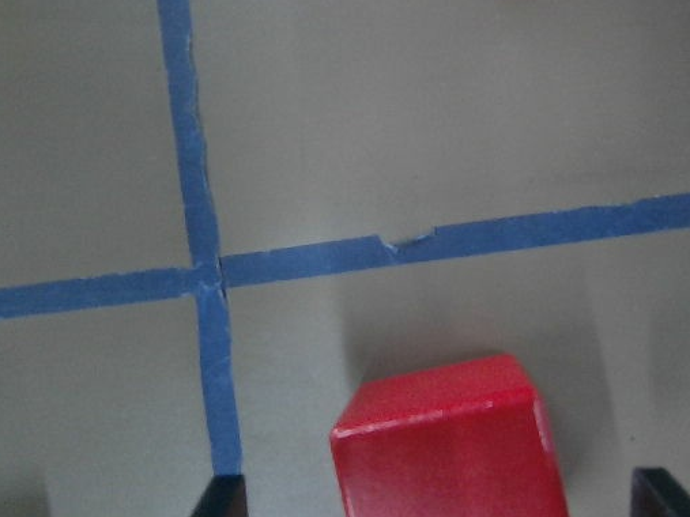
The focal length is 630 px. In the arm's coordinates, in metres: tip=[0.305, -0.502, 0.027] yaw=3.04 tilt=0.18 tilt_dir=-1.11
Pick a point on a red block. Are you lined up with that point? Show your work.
Red block: at (452, 475)
Spot straight below the gripper: (434, 484)
Offset right in the picture ≈ 0.004 m
Offset up in the picture ≈ 0.008 m
Picture right, in the arm's axes = (cos(yaw), sin(yaw)) = (cos(3.04), sin(3.04)) = (-0.995, 0.101)
Picture up, in the arm's axes = (-sin(yaw), cos(yaw)) = (-0.101, -0.995)
Move = offset right × picture right + offset up × picture up = 0.004 × (-0.995, 0.101) + 0.008 × (-0.101, -0.995) = (-0.005, -0.008) m
Goal = tip + move = (0.305, -0.502) + (-0.005, -0.008) = (0.300, -0.510) m
Length of the move = √((-0.005)² + (-0.008)²) = 0.009 m
Lined up (within 0.02 m)? 0.009 < 0.02, so yes
